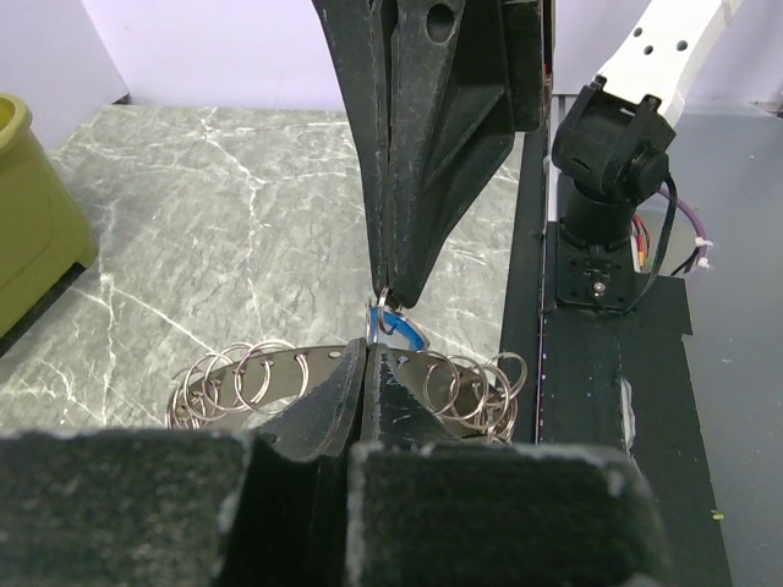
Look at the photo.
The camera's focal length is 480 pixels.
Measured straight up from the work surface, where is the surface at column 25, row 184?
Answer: 12 cm
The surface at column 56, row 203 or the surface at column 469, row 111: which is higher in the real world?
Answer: the surface at column 469, row 111
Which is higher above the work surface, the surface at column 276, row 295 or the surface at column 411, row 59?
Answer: the surface at column 411, row 59
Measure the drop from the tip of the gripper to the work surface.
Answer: 23 cm
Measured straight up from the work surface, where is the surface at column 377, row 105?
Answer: 29 cm
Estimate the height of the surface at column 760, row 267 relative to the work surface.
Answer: 0 cm
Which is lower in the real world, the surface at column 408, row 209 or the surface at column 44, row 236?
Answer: the surface at column 44, row 236
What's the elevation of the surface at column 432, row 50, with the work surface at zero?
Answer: 30 cm
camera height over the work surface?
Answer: 35 cm
